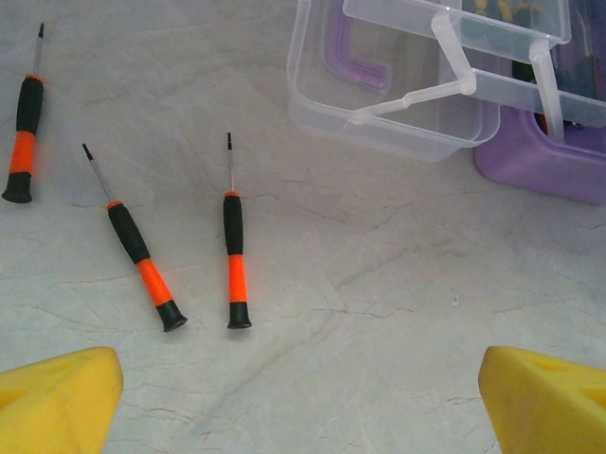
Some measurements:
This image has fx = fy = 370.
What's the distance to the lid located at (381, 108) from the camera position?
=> Close to 10.0 inches.
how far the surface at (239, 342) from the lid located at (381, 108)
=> Roughly 7.3 inches in a straight line.
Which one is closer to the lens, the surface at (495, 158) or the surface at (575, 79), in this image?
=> The surface at (495, 158).
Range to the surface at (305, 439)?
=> It's roughly 9.4 inches from the lens.
